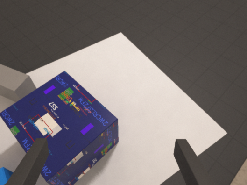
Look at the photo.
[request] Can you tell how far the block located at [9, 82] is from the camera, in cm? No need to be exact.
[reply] 30 centimeters
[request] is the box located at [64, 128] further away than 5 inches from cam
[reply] yes
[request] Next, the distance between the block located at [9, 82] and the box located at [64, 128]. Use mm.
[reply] 142 millimeters
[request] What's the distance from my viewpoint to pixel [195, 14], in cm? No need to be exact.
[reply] 48 centimeters
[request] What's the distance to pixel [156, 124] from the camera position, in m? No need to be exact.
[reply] 0.31 meters
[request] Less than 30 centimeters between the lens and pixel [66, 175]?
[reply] yes
